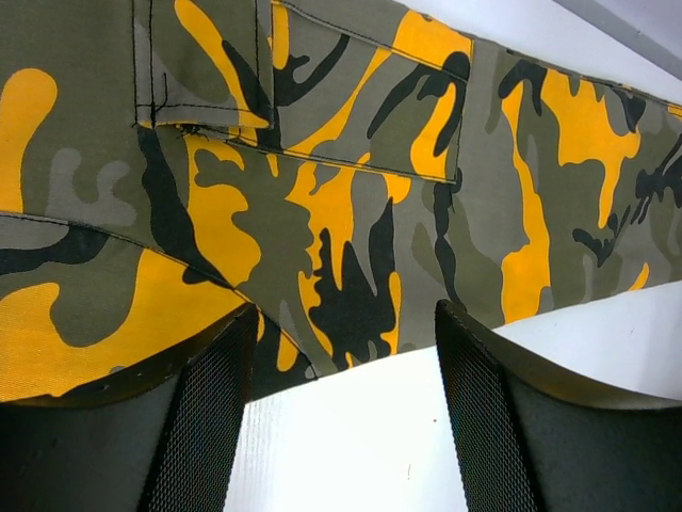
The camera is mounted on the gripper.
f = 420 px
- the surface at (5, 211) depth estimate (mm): 166
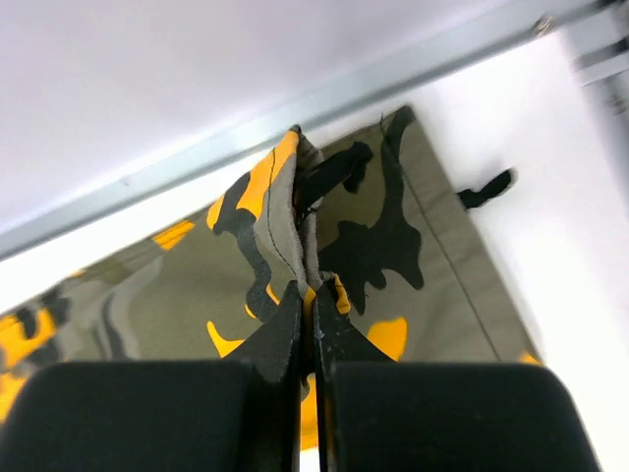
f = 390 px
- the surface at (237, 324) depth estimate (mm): 269
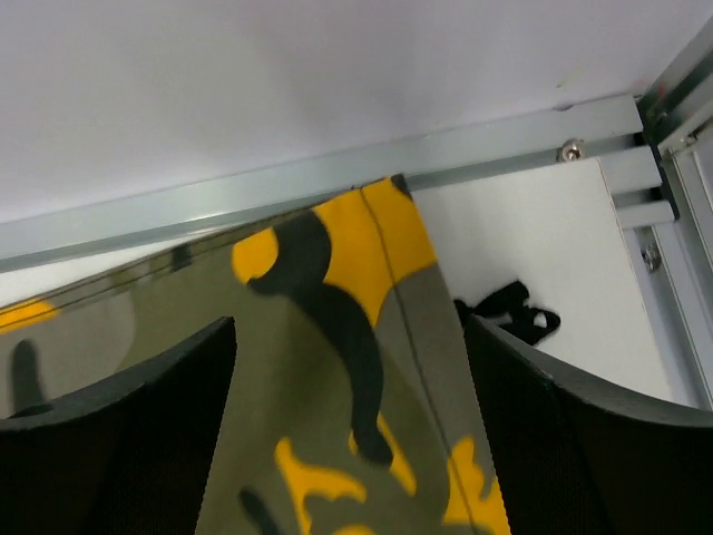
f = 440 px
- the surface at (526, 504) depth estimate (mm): 101
